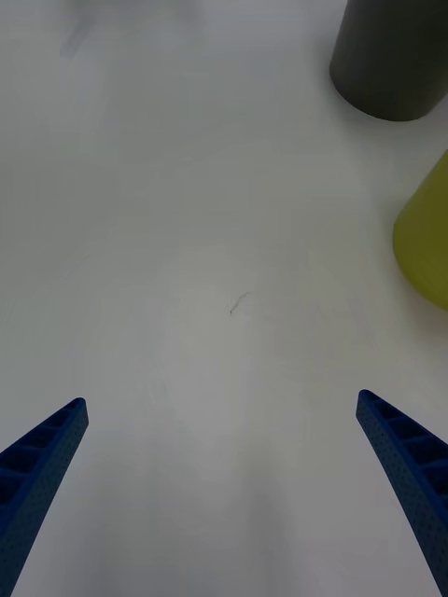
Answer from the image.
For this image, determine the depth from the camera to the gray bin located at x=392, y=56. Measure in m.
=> 0.414 m, roughly.
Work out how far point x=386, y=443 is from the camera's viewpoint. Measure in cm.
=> Depth: 13.5 cm.
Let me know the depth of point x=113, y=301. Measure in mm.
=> Approximately 351 mm.
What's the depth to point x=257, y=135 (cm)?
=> The depth is 45.1 cm.
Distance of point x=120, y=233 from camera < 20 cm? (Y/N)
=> N
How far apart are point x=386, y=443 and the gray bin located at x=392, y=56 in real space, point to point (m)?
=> Roughly 0.456 m.
